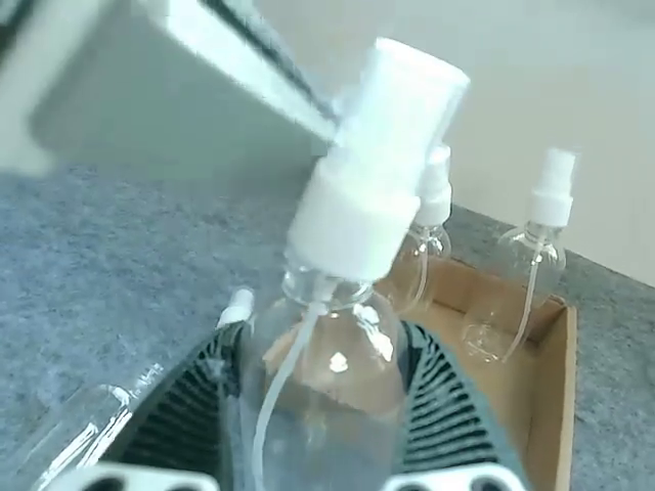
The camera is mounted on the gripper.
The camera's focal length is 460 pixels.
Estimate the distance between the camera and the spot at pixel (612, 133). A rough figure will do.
39 cm
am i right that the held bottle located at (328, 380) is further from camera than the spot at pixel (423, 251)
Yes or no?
no
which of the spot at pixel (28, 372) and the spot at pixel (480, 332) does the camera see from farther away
the spot at pixel (480, 332)
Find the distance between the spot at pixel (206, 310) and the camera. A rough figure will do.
31 cm
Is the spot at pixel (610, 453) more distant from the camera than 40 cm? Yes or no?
no
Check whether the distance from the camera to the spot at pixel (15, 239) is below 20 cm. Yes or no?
no
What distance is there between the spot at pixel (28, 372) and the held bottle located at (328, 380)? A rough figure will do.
23 cm
